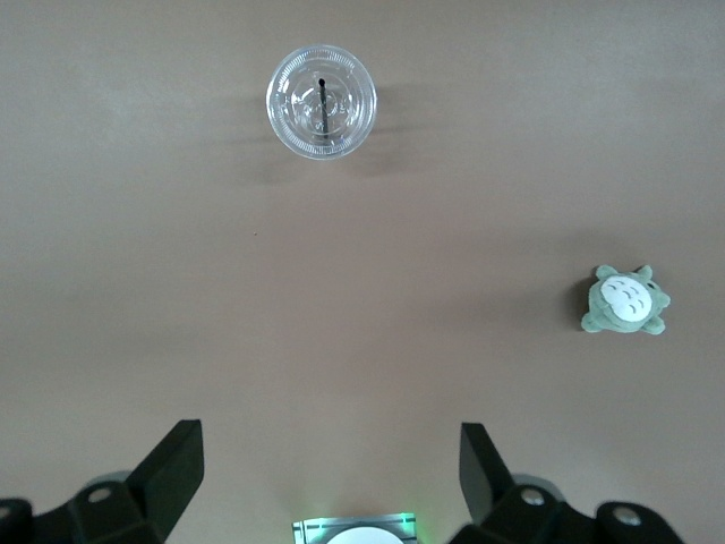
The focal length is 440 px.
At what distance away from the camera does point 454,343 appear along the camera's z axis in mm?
621

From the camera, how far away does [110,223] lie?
556 millimetres

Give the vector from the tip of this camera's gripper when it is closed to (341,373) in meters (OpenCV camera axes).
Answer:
(-0.023, 0.083, 0.463)

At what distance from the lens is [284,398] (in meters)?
0.63

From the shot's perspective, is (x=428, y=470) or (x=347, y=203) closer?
(x=347, y=203)

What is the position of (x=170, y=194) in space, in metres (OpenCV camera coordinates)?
(-0.246, -0.100, 0.550)

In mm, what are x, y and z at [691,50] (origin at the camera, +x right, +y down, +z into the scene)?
(395, -270, 527)

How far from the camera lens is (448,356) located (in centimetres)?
62.6

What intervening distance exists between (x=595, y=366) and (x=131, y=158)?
0.69m

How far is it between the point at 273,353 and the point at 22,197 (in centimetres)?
37.2

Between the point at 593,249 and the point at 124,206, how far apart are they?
617mm

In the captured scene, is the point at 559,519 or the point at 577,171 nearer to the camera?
the point at 559,519

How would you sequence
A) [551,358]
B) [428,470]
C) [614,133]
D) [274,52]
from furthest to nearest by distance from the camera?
[428,470]
[551,358]
[614,133]
[274,52]

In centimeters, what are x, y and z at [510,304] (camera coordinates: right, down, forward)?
(20.1, 4.2, 60.8)

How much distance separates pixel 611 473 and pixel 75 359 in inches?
32.50

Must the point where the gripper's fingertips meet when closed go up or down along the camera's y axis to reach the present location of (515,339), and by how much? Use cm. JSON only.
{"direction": "down", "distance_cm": 3.4}

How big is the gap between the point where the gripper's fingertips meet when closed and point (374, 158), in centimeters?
43.6

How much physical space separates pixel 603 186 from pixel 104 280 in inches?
26.25

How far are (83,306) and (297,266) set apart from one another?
0.966ft

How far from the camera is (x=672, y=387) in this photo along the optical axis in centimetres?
65.3

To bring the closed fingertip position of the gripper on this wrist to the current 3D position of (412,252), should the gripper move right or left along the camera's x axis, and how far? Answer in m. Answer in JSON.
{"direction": "right", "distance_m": 0.074}

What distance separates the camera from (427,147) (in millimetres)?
547

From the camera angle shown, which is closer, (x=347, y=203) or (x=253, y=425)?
(x=347, y=203)

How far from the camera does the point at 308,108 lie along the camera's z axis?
40.0 cm

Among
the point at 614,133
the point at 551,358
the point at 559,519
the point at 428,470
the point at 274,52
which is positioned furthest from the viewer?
the point at 428,470

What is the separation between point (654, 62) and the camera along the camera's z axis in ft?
1.74

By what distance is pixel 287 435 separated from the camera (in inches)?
25.66
